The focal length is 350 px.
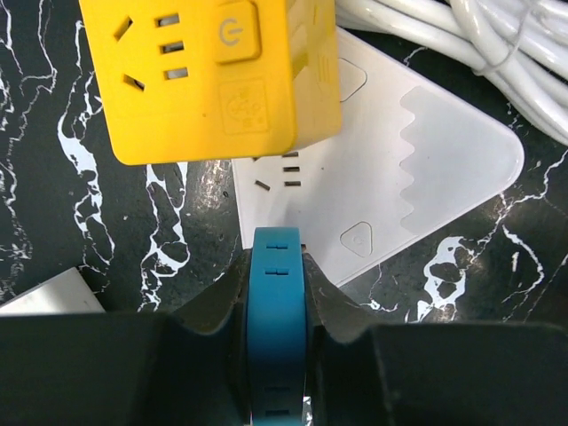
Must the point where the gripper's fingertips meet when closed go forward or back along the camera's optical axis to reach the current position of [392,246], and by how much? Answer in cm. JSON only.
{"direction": "forward", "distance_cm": 2.9}

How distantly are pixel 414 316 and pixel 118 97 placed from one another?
183 millimetres

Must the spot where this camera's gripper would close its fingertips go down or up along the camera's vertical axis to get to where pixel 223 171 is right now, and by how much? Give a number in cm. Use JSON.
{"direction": "up", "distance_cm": 4.4}

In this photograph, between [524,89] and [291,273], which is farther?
[524,89]

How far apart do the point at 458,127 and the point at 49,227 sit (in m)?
0.236

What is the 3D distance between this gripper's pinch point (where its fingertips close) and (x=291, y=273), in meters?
0.041

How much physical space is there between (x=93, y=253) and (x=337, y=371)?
0.205m

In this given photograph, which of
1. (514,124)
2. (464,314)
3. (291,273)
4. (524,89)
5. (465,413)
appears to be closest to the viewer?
(465,413)

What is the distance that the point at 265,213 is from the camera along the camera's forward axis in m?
0.188

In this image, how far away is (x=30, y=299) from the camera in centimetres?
19.0

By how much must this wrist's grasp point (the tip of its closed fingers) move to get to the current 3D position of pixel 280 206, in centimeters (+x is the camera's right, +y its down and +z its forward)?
(0.0, -2.5, 3.5)

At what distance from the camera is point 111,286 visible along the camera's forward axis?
21.8 cm

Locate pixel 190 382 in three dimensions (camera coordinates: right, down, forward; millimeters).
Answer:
(-14, 24, 49)

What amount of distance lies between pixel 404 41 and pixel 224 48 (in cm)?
11.4

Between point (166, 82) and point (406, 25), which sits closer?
point (166, 82)

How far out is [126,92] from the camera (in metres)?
0.094

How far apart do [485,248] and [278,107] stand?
15.4cm

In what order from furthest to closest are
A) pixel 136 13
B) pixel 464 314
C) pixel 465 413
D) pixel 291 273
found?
pixel 464 314
pixel 291 273
pixel 136 13
pixel 465 413

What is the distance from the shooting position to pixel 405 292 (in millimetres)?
196

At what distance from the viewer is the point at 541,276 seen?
0.184 m

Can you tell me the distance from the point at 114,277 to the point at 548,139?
251 mm

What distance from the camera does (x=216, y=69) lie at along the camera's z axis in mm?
84

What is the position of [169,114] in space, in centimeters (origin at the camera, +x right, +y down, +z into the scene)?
(-3.1, -2.7, 9.1)

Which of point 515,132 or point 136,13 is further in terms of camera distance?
point 515,132

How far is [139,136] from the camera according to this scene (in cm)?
9.7

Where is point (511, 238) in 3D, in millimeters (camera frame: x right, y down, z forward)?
(119, 12, 180)

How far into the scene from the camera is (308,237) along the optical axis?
7.36 inches
